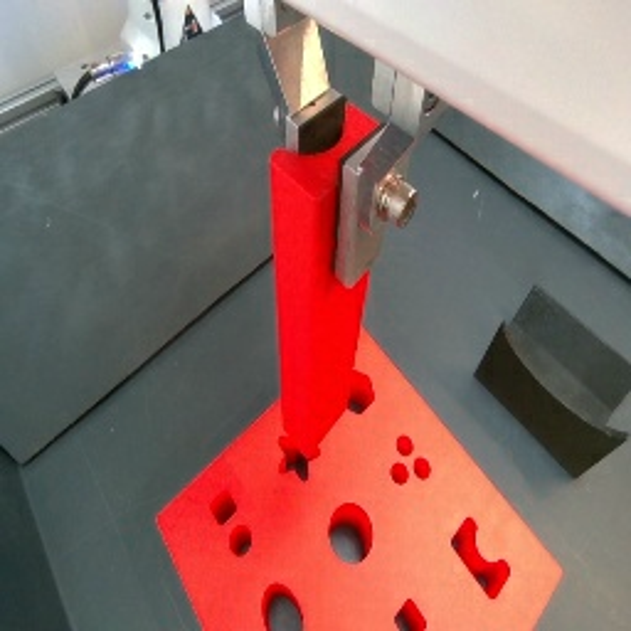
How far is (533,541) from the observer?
30.3 cm

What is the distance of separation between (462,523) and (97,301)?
373 mm

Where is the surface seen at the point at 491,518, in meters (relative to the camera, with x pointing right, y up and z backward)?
(0.149, -0.122, -0.310)

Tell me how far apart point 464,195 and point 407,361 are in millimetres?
233

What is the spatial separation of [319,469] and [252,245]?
0.23m

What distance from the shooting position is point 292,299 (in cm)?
15.7

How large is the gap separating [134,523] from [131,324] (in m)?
0.15

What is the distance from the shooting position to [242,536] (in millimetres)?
318

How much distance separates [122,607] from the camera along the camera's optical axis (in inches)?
12.79

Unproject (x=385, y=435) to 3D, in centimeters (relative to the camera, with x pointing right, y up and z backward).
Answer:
(6.9, -7.8, -34.1)

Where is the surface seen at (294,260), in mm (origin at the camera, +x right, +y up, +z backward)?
(-5, 16, -143)

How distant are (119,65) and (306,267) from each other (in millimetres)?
558

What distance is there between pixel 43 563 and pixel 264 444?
209 millimetres

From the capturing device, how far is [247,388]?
0.42 meters

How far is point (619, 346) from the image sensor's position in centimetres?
43.9

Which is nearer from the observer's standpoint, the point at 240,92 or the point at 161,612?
the point at 161,612

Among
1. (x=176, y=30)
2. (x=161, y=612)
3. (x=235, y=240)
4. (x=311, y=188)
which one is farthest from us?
(x=176, y=30)

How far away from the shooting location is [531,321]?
17.19 inches

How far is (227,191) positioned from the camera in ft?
1.48

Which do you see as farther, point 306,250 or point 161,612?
point 161,612

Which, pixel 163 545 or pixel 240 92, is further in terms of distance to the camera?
pixel 240 92

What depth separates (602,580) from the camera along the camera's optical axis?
335mm

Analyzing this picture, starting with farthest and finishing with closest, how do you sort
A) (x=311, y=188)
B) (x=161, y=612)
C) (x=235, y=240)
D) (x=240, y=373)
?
1. (x=235, y=240)
2. (x=240, y=373)
3. (x=161, y=612)
4. (x=311, y=188)
